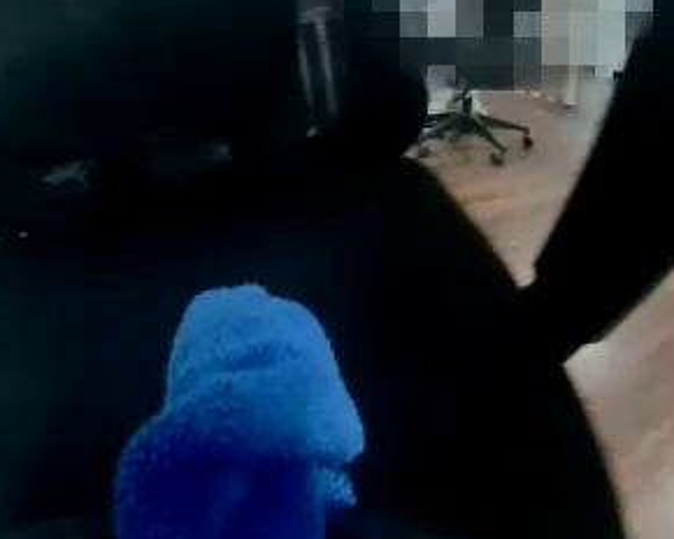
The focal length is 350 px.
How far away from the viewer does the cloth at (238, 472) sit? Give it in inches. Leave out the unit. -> 2.3
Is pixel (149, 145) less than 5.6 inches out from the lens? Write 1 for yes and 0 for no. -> 0
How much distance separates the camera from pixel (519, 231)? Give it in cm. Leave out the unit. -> 129.8
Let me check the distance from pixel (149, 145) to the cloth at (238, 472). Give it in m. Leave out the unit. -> 0.320
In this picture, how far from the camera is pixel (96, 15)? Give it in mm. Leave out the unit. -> 200
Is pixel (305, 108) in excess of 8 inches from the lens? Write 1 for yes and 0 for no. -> 1
